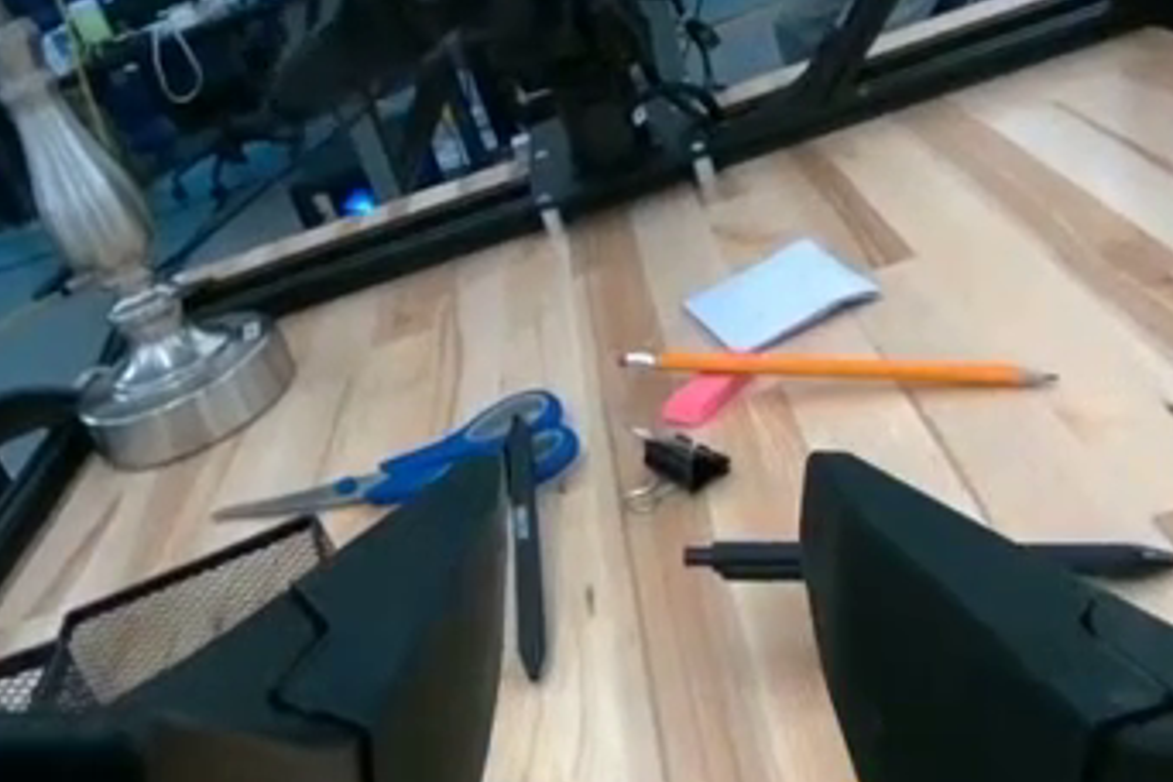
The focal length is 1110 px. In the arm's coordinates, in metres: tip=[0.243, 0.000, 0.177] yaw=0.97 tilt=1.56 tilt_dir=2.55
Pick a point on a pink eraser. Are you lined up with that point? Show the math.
Pink eraser: at (701, 399)
Where the gripper would land, going straight down: below the picture
Gap right in the picture ~ -0.001 m
Gap up in the picture ~ 0.351 m
Picture right, in the arm's axes = (cos(yaw), sin(yaw)) = (cos(0.97), sin(0.97)) = (0.565, 0.825)
Picture up, in the arm's axes = (-sin(yaw), cos(yaw)) = (-0.825, 0.565)
Move = gap right * picture right + gap up * picture up = -0.001 * (0.565, 0.825) + 0.351 * (-0.825, 0.565) = (-0.290, 0.197) m
New position = tip + move = (0.243, 0.000) + (-0.290, 0.197) = (-0.047, 0.197) m
Distance to move = sqrt((-0.290)**2 + 0.197**2) = 0.351 m
Lined up (within 0.02 m)? 0.351 >= 0.02, so no
